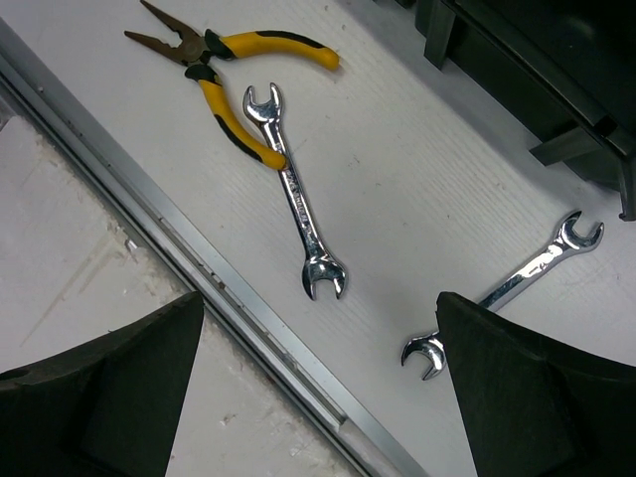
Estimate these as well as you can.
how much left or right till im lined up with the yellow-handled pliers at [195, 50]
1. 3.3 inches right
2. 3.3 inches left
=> 2. 3.3 inches left
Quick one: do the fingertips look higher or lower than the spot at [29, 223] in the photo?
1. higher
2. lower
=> 2. lower
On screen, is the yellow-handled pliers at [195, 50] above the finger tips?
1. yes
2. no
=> 1. yes
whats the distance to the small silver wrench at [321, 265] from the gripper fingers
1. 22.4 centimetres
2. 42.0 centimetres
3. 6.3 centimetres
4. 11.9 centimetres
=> 4. 11.9 centimetres
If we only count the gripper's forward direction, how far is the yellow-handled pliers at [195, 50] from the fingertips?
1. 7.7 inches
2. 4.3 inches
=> 1. 7.7 inches
